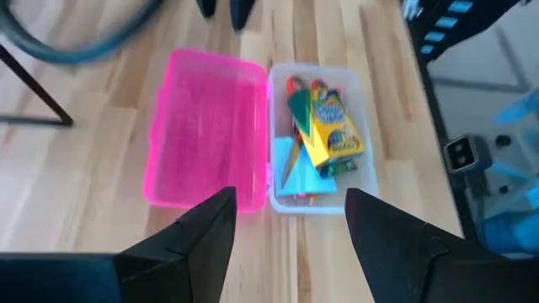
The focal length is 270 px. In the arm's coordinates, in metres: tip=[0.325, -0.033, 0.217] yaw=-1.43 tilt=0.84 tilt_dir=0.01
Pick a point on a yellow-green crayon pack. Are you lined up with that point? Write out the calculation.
Yellow-green crayon pack: pixel (331, 126)
Going straight down, the gripper lands at: (253, 263)
Error right in the picture ≈ 0.087 m
Error up in the picture ≈ 0.152 m
Picture right, in the arm's axes = (cos(yaw), sin(yaw)) = (cos(-1.43), sin(-1.43)) = (0.140, -0.990)
Picture up, in the arm's axes = (-sin(yaw), cos(yaw)) = (0.990, 0.140)
Move = error right × picture right + error up × picture up = 0.087 × (0.140, -0.990) + 0.152 × (0.990, 0.140) = (0.163, -0.065) m
New position = tip + move = (0.325, -0.033) + (0.163, -0.065) = (0.488, -0.098) m
Length of the move = √(0.163² + (-0.065)²) = 0.175 m
Lined up (within 0.02 m)? 0.175 ≥ 0.02, so no
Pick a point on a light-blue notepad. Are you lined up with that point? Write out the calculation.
Light-blue notepad: pixel (296, 175)
Going straight down, the gripper lands at: (253, 263)
Error right in the picture ≈ 0.050 m
Error up in the picture ≈ 0.102 m
Picture right, in the arm's axes = (cos(yaw), sin(yaw)) = (cos(-1.43), sin(-1.43)) = (0.140, -0.990)
Picture up, in the arm's axes = (-sin(yaw), cos(yaw)) = (0.990, 0.140)
Move = error right × picture right + error up × picture up = 0.050 × (0.140, -0.990) + 0.102 × (0.990, 0.140) = (0.108, -0.035) m
New position = tip + move = (0.325, -0.033) + (0.108, -0.035) = (0.433, -0.068) m
Length of the move = √(0.108² + (-0.035)²) = 0.114 m
Lined up (within 0.02 m)? 0.114 ≥ 0.02, so no
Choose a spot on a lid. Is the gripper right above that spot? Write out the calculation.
Lid: pixel (206, 138)
Going straight down, the gripper lands at: (253, 263)
Error right in the picture ≈ -0.069 m
Error up in the picture ≈ 0.159 m
Picture right, in the arm's axes = (cos(yaw), sin(yaw)) = (cos(-1.43), sin(-1.43)) = (0.140, -0.990)
Picture up, in the arm's axes = (-sin(yaw), cos(yaw)) = (0.990, 0.140)
Move = error right × picture right + error up × picture up = -0.069 × (0.140, -0.990) + 0.159 × (0.990, 0.140) = (0.148, 0.091) m
New position = tip + move = (0.325, -0.033) + (0.148, 0.091) = (0.473, 0.058) m
Length of the move = √(0.148² + 0.091²) = 0.174 m
Lined up (within 0.02 m)? 0.174 ≥ 0.02, so no
